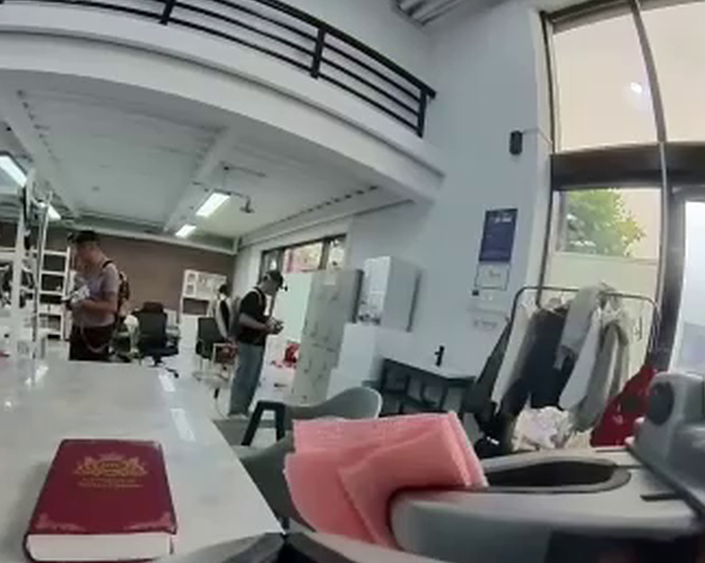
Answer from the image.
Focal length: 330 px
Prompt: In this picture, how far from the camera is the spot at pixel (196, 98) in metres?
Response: It's roughly 2.09 m from the lens.

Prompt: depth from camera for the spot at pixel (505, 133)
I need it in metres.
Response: Somewhere near 2.98 m.

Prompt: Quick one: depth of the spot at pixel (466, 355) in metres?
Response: It's about 2.79 m away.

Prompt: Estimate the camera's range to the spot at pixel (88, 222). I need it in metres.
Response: I'd estimate 4.60 m.

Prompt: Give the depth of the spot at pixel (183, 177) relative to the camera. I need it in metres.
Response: About 3.97 m from the camera.

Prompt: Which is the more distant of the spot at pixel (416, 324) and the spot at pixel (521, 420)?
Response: That's the spot at pixel (416, 324).

